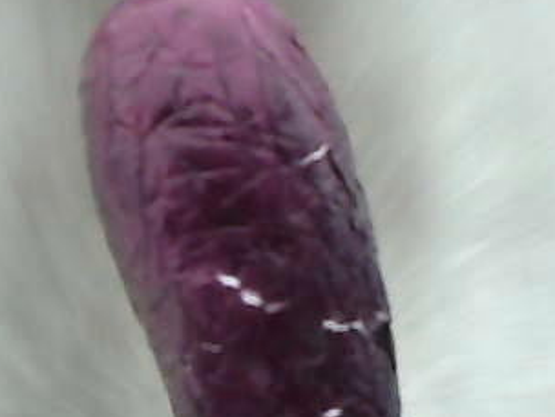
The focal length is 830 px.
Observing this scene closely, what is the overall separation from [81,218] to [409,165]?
0.093 m

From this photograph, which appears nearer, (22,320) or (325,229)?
(325,229)

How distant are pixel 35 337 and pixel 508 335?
13.1 centimetres

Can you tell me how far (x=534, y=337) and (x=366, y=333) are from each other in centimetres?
14.0

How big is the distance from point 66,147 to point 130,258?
11.6 cm

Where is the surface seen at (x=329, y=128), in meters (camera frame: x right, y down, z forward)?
(0.007, -0.011, 0.113)

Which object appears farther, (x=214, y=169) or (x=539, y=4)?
(x=539, y=4)

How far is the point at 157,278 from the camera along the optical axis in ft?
0.367

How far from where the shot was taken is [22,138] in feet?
0.729

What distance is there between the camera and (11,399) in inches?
8.27

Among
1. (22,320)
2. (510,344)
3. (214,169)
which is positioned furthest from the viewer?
(510,344)

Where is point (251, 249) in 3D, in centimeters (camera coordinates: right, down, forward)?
(-0.3, 0.5, 10.8)

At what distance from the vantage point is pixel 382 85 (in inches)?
9.52

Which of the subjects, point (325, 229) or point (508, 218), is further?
point (508, 218)

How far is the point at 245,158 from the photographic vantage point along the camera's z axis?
10.7cm

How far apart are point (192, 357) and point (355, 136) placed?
0.449 feet

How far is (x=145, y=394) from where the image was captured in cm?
21.5

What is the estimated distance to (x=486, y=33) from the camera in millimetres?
249

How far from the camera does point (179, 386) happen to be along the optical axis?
116mm

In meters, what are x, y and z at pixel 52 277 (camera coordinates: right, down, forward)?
(-0.059, 0.018, 0.217)

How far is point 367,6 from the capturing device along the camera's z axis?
244 millimetres

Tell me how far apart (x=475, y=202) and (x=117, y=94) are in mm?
151

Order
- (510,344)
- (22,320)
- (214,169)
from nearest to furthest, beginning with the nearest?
(214,169) → (22,320) → (510,344)
